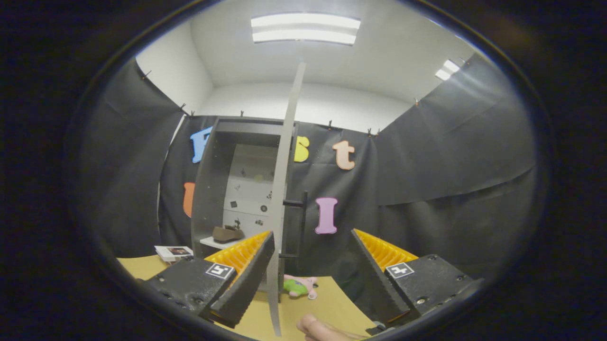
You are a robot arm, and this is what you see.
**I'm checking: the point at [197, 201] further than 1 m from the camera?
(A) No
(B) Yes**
(A) No

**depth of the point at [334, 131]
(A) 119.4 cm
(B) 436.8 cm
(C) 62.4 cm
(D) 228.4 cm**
(A) 119.4 cm

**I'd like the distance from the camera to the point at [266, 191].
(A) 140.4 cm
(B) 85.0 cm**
(B) 85.0 cm

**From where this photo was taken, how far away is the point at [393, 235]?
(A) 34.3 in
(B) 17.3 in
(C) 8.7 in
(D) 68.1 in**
(A) 34.3 in

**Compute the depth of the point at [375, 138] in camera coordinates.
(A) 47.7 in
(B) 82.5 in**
(A) 47.7 in

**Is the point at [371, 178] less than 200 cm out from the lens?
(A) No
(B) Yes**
(B) Yes

